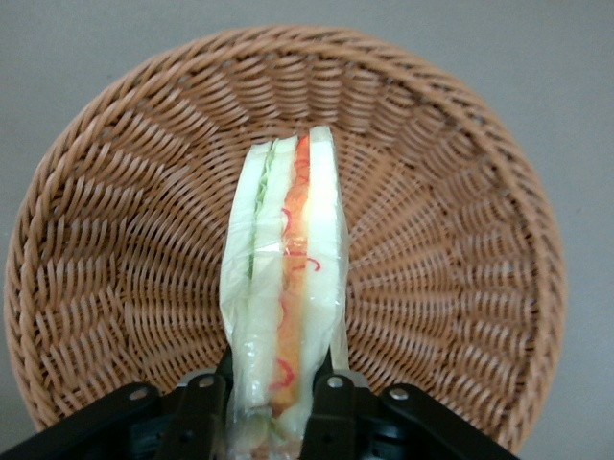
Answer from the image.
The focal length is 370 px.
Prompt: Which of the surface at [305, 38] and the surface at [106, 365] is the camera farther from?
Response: the surface at [106, 365]

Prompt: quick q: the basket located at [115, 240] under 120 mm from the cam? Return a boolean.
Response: false

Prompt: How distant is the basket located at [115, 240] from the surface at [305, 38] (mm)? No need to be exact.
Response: 160 mm

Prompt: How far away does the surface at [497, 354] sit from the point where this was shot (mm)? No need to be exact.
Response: 215 mm

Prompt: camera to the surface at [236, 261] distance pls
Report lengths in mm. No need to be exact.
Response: 148 mm

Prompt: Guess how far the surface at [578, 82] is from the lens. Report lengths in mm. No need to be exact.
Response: 246 mm

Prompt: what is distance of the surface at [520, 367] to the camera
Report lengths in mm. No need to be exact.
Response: 203 mm

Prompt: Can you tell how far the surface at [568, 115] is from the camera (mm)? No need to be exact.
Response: 247 mm

